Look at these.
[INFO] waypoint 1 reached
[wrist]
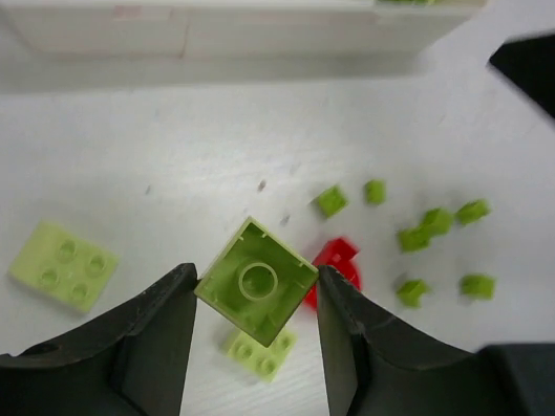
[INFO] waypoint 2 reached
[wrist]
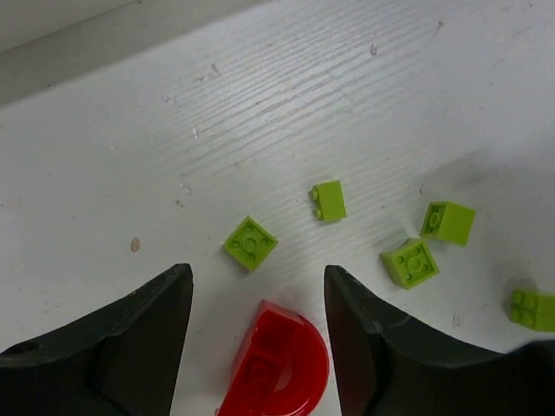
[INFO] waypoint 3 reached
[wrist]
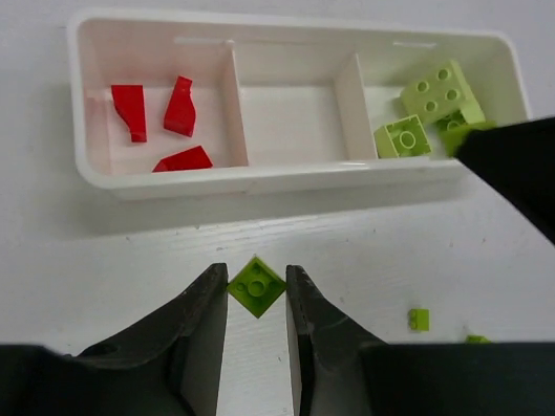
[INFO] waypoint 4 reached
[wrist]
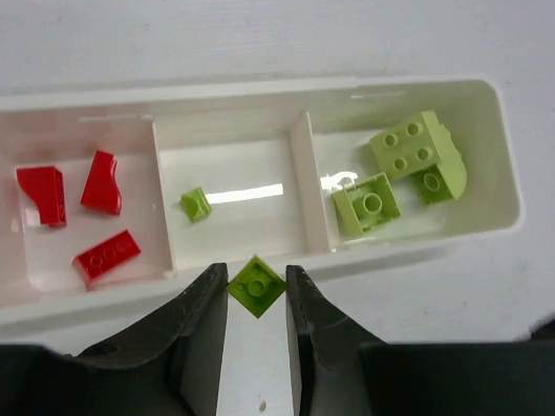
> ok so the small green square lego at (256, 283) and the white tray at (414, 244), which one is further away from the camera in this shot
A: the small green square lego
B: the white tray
B
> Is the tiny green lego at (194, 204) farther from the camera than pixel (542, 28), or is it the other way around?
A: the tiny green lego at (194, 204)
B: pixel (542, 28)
B
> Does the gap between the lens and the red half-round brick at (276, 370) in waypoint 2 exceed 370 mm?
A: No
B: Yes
A
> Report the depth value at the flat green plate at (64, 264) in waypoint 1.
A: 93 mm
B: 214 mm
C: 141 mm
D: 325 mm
B
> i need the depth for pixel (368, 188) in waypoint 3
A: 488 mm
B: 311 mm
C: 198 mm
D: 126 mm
B
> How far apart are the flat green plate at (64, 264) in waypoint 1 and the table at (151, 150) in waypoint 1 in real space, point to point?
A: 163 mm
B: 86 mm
B
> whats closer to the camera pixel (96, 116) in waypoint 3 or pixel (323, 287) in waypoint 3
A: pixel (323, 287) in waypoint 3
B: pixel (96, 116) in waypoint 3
B
